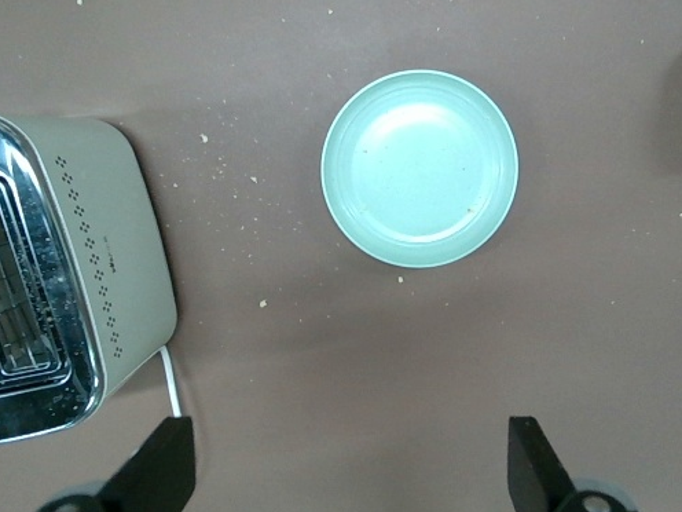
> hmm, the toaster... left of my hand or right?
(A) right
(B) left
(B)
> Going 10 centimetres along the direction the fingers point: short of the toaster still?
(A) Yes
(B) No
(A)
